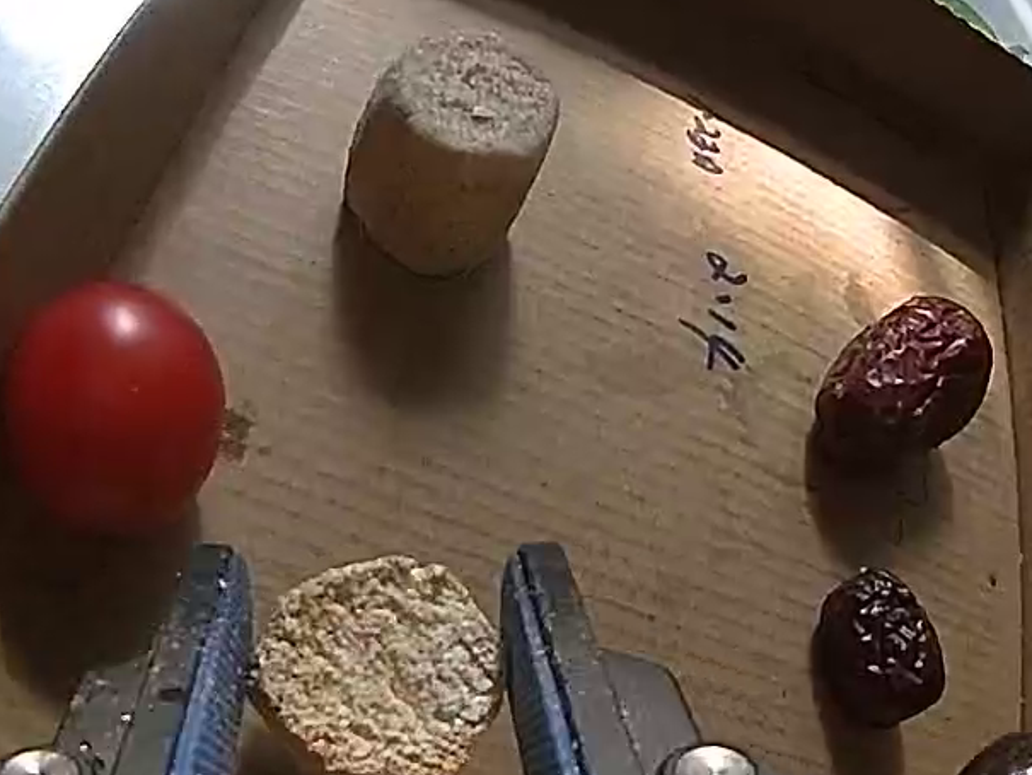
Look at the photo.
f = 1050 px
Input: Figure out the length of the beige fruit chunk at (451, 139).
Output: approximately 40 millimeters
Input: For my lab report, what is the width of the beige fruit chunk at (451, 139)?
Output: approximately 28 millimeters
